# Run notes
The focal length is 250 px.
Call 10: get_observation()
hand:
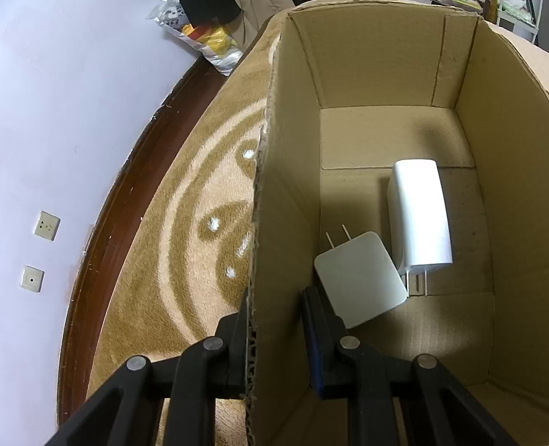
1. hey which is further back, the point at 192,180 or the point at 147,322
The point at 192,180.
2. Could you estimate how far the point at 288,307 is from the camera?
4.0 inches.
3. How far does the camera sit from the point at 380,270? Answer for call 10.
5.3 inches.
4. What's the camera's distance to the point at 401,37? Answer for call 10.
5.0 inches.
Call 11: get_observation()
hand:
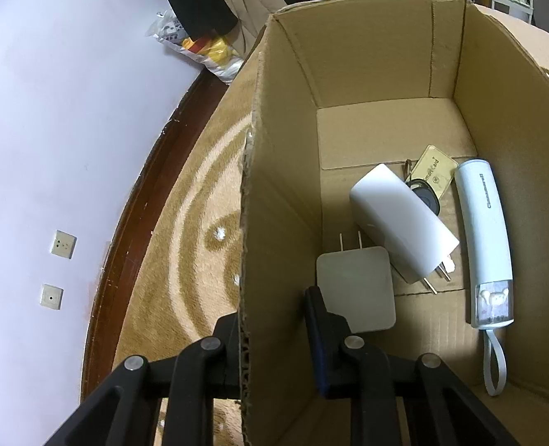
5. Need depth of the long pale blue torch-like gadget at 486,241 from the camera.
4.4 inches.
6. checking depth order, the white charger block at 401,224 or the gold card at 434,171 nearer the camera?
The white charger block.
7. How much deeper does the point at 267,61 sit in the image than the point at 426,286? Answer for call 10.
6.1 inches.
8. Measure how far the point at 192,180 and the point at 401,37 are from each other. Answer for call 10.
9.2 inches.
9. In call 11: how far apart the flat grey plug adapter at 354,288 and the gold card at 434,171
4.0 inches.
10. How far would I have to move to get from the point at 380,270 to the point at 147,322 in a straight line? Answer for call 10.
8.4 inches.
